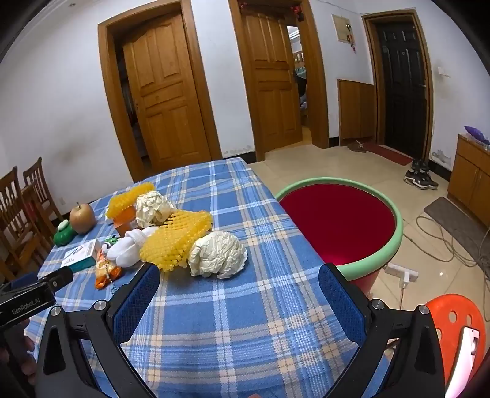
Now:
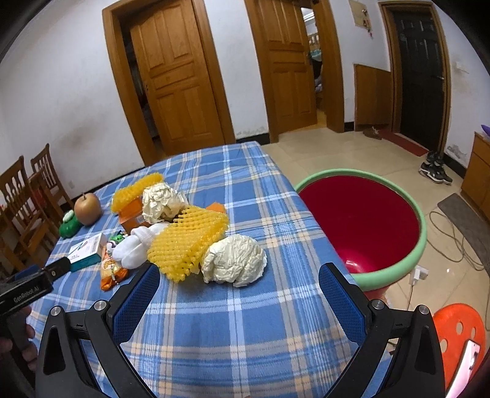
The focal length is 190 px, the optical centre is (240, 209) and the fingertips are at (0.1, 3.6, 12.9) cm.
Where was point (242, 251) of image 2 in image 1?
[224, 245]
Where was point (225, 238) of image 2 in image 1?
[209, 234]
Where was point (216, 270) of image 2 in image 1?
[202, 262]
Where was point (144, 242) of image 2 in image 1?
[137, 243]
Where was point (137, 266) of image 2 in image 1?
[131, 265]
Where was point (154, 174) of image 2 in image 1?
[146, 184]
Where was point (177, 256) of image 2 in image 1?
[166, 248]
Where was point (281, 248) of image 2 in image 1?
[261, 246]
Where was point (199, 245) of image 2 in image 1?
[186, 239]
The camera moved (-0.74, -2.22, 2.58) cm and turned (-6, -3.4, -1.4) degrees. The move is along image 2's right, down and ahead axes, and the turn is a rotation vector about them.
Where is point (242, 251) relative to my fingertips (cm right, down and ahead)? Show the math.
In image 1: (224, 245)
Lens distortion: small
Without the rotation = (224, 245) rotated by (6, 3.4, 1.4) degrees = (235, 224)
Shift in y = 224 - 251 = -27 px
Pixels from centre = 224 - 209 = 15 px
Depth = (focal length · move down - pixels from centre · move ahead) / shift = (190 · (-2.22) - 15 · 2.58) / (-27) = (-421.8 - 38.7) / (-27) = -460.5 / (-27) = 17.1 cm
Right of the camera = (x - centre x) · depth / focal length = (242 - 240) · 17.1 / 190 = 0.2 cm
Down from the camera = (y - centre y) · depth / focal length = (251 - 209) · 17.1 / 190 = 3.8 cm
Offset = (right, down, depth) - fingertips = (0.2, 3.8, 17.1) - (0.1, 3.6, 12.9) = (0.1, 0.2, 4.2) cm
Would the fingertips close on that exact spot? no
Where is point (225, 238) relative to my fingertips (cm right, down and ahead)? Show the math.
In image 1: (209, 234)
Lens distortion: small
Without the rotation = (209, 234) rotated by (6, 3.4, 1.4) degrees = (220, 213)
Shift in y = 213 - 238 = -25 px
Pixels from centre = 213 - 209 = 4 px
Depth = (focal length · move down - pixels from centre · move ahead) / shift = (190 · (-2.22) - 4 · 2.58) / (-25) = (-421.8 - 10.32) / (-25) = -432.12 / (-25) = 17.3 cm
Right of the camera = (x - centre x) · depth / focal length = (225 - 240) · 17.3 / 190 = -1.4 cm
Down from the camera = (y - centre y) · depth / focal length = (238 - 209) · 17.3 / 190 = 2.6 cm
Offset = (right, down, depth) - fingertips = (-1.4, 2.6, 17.3) - (0.1, 3.6, 12.9) = (-1.5, -1.0, 4.4) cm
Would the fingertips close on that exact spot? no
